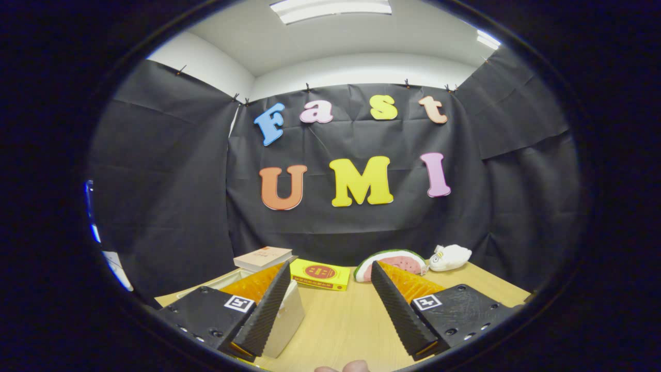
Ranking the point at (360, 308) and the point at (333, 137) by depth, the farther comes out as the point at (333, 137).
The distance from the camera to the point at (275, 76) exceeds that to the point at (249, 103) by 18.6 centimeters.
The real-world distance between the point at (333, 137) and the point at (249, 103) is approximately 90.0 centimeters.
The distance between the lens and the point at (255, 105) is 113.4 centimeters.
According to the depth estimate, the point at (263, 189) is 103.4 centimeters from the camera.
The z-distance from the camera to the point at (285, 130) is 107.3 centimeters.
